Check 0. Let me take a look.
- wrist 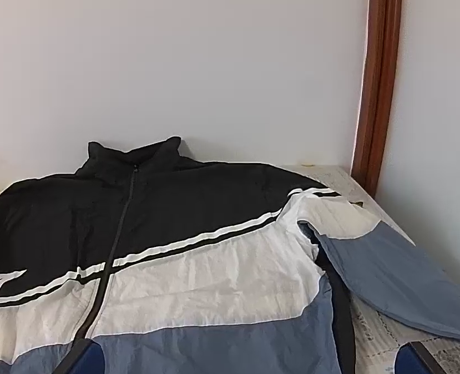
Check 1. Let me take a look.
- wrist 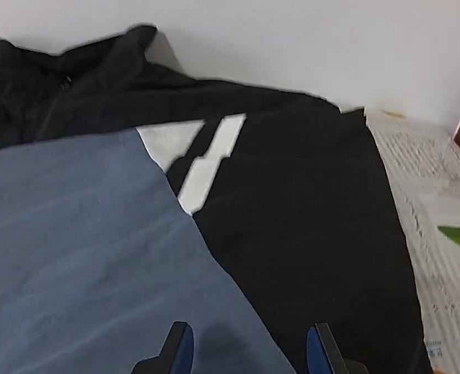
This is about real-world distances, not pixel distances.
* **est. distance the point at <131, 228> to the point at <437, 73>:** 38.2 cm
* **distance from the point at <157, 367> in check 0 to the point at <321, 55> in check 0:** 60.4 cm
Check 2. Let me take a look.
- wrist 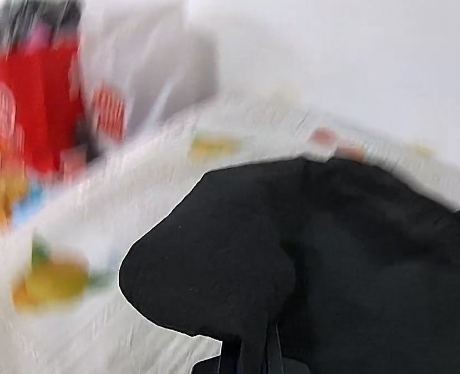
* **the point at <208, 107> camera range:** 45.1 cm
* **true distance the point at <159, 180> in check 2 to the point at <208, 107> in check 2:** 18.2 cm
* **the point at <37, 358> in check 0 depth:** 27.0 cm
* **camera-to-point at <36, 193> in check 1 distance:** 20.3 cm
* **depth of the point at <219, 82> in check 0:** 63.5 cm
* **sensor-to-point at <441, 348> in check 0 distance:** 30.2 cm
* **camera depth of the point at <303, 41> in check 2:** 48.3 cm
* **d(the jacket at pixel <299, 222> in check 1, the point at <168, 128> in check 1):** 13.0 cm
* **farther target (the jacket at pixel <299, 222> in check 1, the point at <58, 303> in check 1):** The jacket at pixel <299, 222> in check 1
